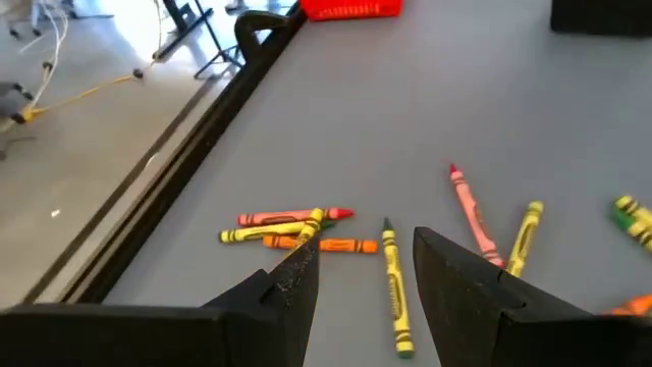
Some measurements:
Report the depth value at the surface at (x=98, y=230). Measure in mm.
1450mm

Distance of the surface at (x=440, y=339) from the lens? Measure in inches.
3.3in

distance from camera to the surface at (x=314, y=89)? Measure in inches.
14.2in

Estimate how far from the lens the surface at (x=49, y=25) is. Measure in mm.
3309mm

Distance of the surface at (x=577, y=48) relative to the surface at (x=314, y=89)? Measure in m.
0.264m

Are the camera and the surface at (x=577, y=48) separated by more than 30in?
nope

